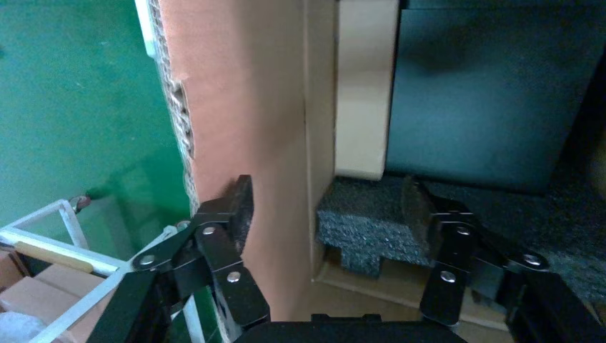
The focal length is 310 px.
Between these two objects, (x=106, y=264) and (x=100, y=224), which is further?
(x=100, y=224)

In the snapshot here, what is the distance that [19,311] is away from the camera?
92.5 cm

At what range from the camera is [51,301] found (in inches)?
36.44

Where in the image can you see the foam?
[364,224]

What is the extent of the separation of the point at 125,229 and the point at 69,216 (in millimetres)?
217

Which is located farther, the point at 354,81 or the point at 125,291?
the point at 354,81

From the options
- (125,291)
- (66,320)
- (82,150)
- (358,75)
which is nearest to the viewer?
(125,291)

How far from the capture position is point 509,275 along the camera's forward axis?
0.335ft

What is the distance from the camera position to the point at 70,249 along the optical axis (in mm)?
1041

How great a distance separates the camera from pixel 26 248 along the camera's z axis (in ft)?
3.506

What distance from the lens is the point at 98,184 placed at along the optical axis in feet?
4.191

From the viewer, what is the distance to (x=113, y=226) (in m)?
1.408

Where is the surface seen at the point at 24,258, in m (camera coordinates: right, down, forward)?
(-1.012, 0.301, 1.117)

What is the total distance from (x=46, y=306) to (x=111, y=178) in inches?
19.36

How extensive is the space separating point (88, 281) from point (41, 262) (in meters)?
0.279

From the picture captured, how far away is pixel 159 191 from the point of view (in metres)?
1.178

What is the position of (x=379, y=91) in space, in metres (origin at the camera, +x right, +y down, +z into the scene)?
(0.069, -0.077, 0.284)

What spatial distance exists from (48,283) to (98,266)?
0.504ft
